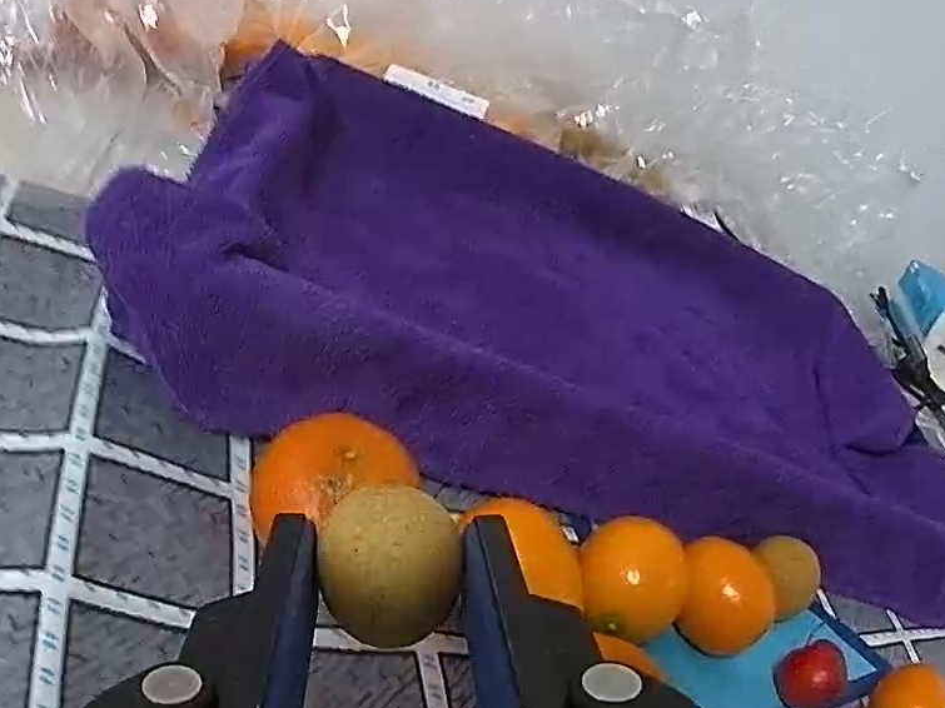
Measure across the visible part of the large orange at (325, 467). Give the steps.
True size ~ 3.7 cm
Endpoints: (249, 501), (395, 437)
Size in the image = sqrt((395 - 249)**2 + (501 - 437)**2) = 159 px
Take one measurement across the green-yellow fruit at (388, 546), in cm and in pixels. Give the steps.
True size ~ 2.5 cm
Endpoints: (388, 485), (388, 647)
Size in the image = 647 - 485 = 162 px
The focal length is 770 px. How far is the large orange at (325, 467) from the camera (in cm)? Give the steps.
Distance = focal length * true size / size in the image = 770 * 3.7 / 159 = 17.9 cm
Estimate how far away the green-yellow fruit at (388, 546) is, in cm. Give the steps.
Distance = focal length * true size / size in the image = 770 * 2.5 / 162 = 11.9 cm
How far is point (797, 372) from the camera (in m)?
0.370
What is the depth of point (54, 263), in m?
0.216
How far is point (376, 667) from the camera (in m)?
0.161
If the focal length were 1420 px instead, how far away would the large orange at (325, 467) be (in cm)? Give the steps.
Distance = focal length * true size / size in the image = 1420 * 3.7 / 159 = 33.0 cm
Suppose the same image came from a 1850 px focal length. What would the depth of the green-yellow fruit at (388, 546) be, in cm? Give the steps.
Distance = focal length * true size / size in the image = 1850 * 2.5 / 162 = 28.5 cm
